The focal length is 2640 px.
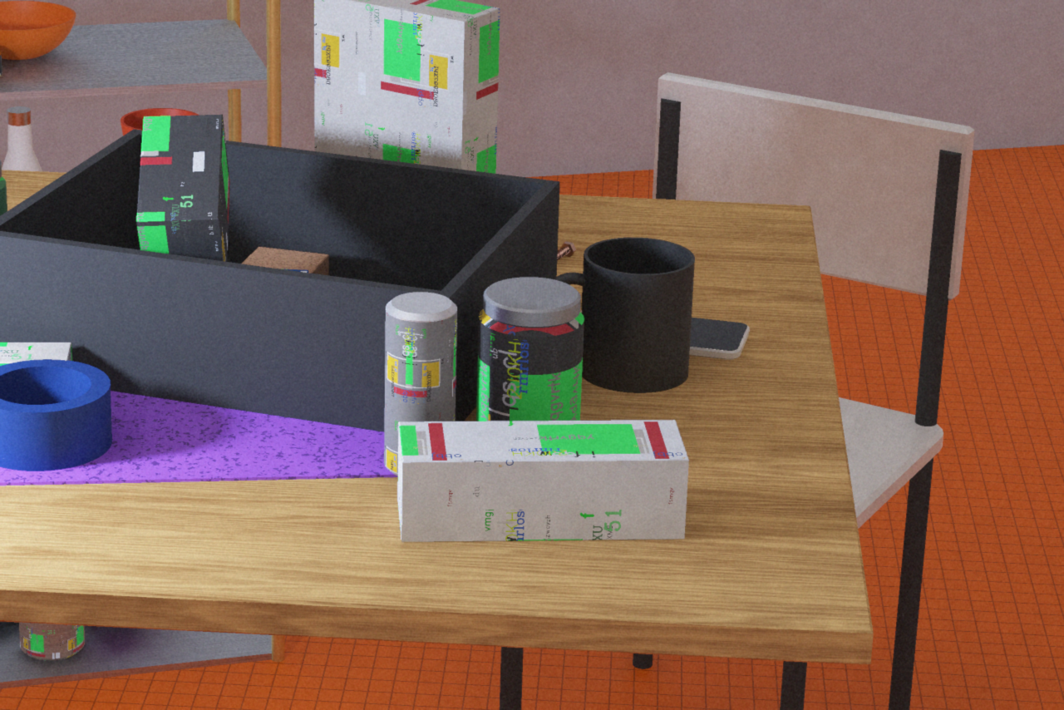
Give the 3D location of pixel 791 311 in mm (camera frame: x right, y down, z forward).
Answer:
(231, -39, 2342)

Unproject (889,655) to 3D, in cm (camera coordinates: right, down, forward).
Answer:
(50.5, 42.5, 373.6)

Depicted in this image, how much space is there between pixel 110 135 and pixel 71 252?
3368 mm

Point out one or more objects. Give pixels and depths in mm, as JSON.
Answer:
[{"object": "can", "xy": [418, 364], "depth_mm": 1944}, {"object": "jar", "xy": [529, 352], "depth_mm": 2001}]

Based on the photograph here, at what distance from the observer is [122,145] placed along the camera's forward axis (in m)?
2.332

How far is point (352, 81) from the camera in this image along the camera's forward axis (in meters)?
2.504

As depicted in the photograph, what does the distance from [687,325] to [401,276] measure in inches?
11.90

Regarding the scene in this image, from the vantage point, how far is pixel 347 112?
2.519 metres

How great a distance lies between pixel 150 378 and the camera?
210.9 cm

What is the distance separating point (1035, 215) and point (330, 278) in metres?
3.724

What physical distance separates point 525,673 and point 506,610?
1878 mm

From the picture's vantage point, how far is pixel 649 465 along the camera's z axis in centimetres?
188.3

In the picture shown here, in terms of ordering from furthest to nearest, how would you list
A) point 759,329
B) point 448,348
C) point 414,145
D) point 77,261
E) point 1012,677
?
point 1012,677 > point 414,145 > point 759,329 > point 77,261 > point 448,348

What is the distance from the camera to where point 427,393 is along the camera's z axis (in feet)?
6.409

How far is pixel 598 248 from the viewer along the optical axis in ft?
7.180

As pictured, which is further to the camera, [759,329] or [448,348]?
[759,329]

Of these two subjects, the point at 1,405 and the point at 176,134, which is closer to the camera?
the point at 1,405

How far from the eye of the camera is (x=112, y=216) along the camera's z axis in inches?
91.81
